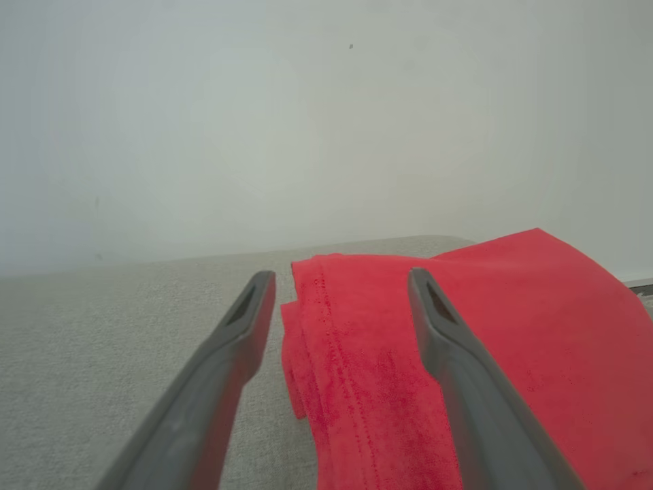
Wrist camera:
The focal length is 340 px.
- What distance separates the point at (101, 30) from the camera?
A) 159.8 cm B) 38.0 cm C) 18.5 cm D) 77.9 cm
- B
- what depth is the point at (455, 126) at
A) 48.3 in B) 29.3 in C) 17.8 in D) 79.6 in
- C
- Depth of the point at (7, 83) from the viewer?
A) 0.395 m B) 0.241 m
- A
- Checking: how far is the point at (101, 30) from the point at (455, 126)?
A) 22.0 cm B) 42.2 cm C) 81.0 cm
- B
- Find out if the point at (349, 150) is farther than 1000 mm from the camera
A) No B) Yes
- A
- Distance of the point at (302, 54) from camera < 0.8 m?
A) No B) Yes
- B
